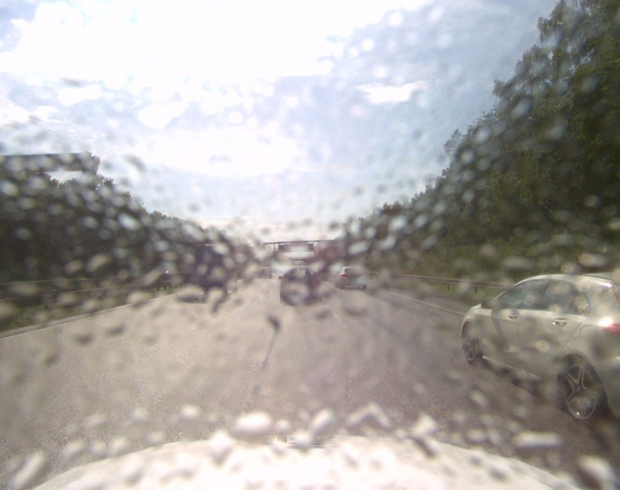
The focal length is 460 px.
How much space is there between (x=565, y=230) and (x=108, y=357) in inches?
1093

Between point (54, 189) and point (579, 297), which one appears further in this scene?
point (54, 189)

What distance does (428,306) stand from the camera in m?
16.8

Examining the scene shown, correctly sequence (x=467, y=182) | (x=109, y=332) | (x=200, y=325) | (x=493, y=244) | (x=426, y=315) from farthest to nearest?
(x=467, y=182) > (x=493, y=244) > (x=426, y=315) > (x=200, y=325) > (x=109, y=332)

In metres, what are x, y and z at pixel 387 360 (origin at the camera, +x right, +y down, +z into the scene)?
(1.21, 1.81, 7.16)

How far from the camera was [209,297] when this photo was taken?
23.0 meters

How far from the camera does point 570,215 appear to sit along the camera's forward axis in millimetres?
27119

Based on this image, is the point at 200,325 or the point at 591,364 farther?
the point at 200,325

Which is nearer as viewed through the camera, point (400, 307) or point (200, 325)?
point (200, 325)

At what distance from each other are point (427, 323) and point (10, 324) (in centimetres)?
1084

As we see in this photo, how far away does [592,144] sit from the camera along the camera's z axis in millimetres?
22497

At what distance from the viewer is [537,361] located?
506 centimetres

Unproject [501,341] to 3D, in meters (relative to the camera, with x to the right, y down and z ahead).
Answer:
(2.46, 1.24, 5.94)

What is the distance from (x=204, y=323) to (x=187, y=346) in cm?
380

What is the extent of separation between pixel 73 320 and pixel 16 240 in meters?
52.9

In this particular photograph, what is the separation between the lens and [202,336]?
9681 mm

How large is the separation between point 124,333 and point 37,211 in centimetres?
5399

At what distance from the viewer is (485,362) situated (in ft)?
21.2

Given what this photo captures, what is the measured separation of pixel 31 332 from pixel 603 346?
38.1 ft

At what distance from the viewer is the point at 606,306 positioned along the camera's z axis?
4.22 meters

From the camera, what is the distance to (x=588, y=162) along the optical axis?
75.7 ft

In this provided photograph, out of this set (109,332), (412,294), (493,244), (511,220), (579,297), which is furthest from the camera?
(493,244)

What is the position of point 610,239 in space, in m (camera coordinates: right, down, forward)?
(13.06, -0.19, 20.43)
